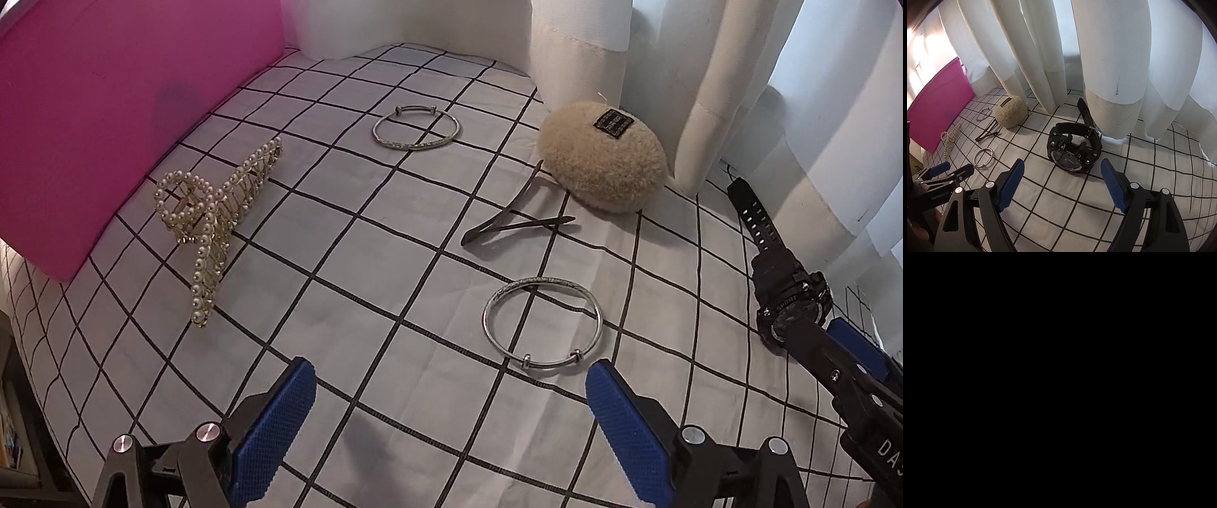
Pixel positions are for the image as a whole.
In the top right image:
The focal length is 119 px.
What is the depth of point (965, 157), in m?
0.195
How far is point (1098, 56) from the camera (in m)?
0.086
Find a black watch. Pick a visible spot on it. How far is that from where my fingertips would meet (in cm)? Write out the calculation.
Where the fingertips would meet: at (1063, 164), depth ~ 12.9 cm
Black watch: at (1074, 149), depth ~ 12.3 cm
Ahead = object depth - fingertip depth = 12.3 - 12.9 = -0.6 cm
Right of the fingertips ~ 1.2 cm
Down from the fingertips ~ -1.9 cm
Total distance = sqrt(ahead**2 + right**2 + down**2) = sqrt((-0.6)**2 + 1.2**2 + (-1.9)**2) = 2.3 cm
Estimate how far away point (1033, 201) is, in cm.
13.7
